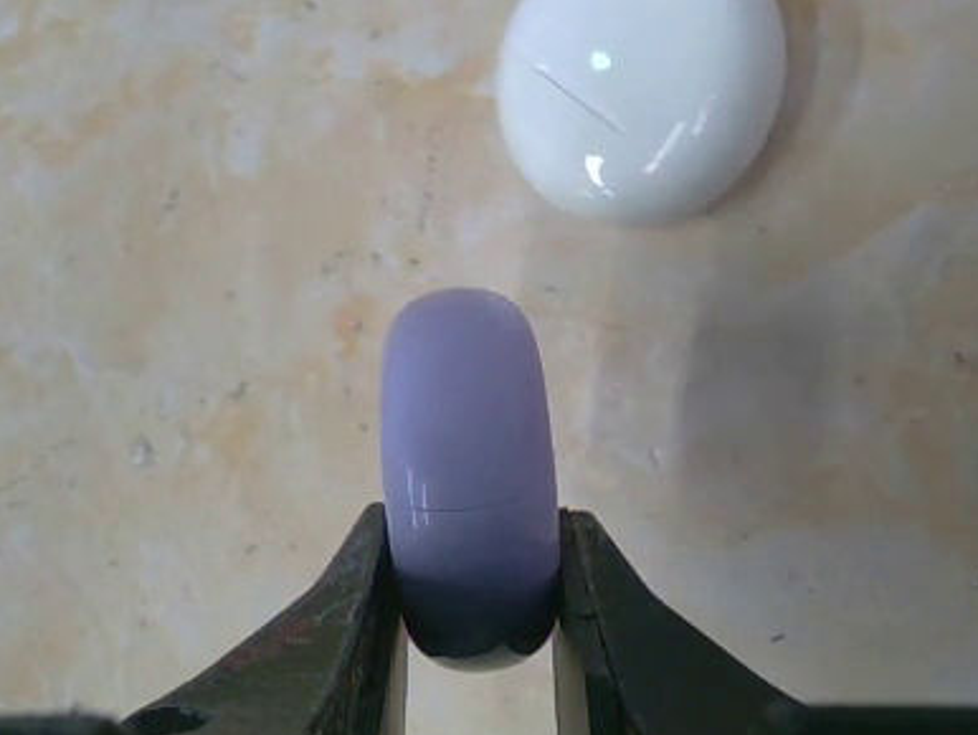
Query: Determine the length of the lilac earbud.
Result: 4.5 cm
Query: Measure the width of the lilac earbud from the image.
Result: 1.9 cm
